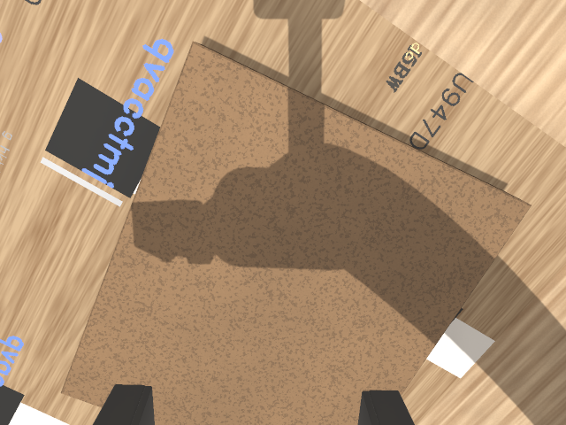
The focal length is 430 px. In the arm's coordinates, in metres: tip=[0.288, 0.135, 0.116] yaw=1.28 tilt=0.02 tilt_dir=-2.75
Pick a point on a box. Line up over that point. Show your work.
Box: at (281, 258)
Going straight down, the gripper lands at: (263, 268)
Offset right in the image ≈ 0.009 m
Offset up in the image ≈ 0.006 m
Image right, in the arm's axes = (cos(yaw), sin(yaw)) = (cos(1.28), sin(1.28)) = (0.287, 0.958)
Image up, in the arm's axes = (-sin(yaw), cos(yaw)) = (-0.958, 0.287)
Move = offset right · image right + offset up · image up = 0.009 · (0.287, 0.958) + 0.006 · (-0.958, 0.287) = (-0.003, 0.010) m
Target = tip + move = (0.288, 0.135) + (-0.003, 0.010) = (0.285, 0.145) m
Distance to move = √((-0.003)² + 0.010²) = 0.010 m
Already lined up (within 0.02 m)? 0.010 < 0.02, so yes
